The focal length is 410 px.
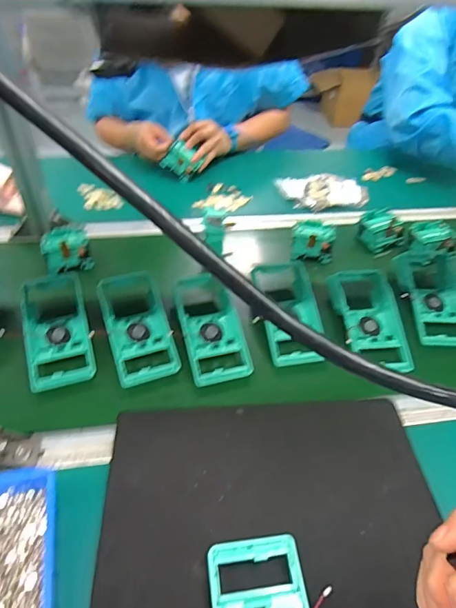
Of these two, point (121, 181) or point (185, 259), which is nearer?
point (121, 181)

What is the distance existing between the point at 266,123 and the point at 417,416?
31.84 inches

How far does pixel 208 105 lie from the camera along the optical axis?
3.164 feet

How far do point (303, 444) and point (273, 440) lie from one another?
34 mm

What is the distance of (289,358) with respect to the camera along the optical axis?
594mm

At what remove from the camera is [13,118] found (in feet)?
2.06

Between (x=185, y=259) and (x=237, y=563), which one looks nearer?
(x=237, y=563)

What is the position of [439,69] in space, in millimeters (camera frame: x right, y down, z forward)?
(487, -541, 952)

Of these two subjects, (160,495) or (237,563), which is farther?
(160,495)

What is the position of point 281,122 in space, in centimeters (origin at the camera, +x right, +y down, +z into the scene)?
(14.1, -48.0, 109.2)

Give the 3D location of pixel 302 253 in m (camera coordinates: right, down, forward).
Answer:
(0.138, -0.094, 0.765)

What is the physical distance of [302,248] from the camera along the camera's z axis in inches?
30.04

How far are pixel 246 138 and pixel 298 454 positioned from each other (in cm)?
82.3

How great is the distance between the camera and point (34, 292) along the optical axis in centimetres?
66.4

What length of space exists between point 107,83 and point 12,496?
0.95m

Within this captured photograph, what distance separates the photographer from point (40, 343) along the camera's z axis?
22.59 inches

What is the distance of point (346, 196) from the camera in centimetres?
90.7

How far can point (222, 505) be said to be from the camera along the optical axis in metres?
0.42

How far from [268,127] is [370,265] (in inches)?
20.09

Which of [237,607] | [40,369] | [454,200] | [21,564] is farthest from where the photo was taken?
[454,200]

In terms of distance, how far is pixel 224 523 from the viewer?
41.5cm

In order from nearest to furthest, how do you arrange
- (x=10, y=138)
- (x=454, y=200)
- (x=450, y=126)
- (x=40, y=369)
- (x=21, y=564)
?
(x=21, y=564) < (x=40, y=369) < (x=10, y=138) < (x=450, y=126) < (x=454, y=200)

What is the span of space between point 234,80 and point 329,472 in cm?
86.5
